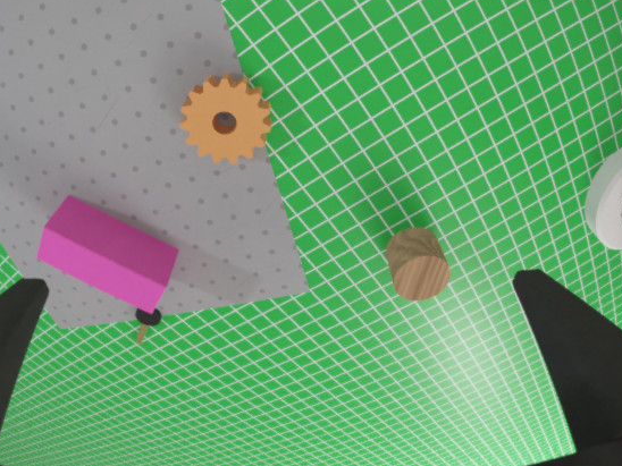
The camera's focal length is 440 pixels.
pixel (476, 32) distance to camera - 23 cm
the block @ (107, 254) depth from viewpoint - 27 cm
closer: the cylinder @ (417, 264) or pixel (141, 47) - pixel (141, 47)
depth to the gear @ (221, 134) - 25 cm
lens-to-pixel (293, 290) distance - 34 cm
